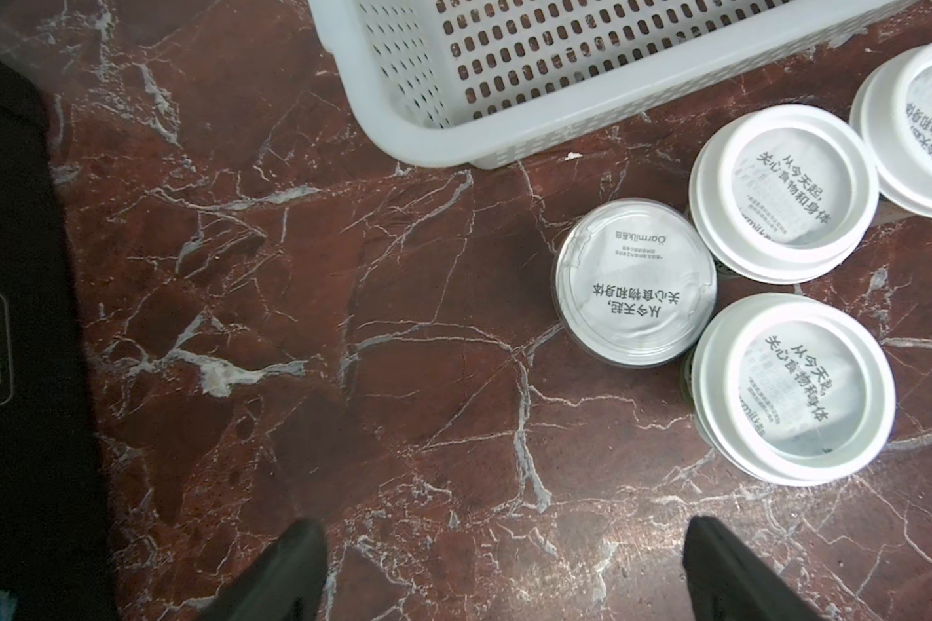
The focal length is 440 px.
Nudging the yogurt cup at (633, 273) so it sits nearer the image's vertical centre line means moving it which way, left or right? left
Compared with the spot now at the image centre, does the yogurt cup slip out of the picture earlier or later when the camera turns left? earlier
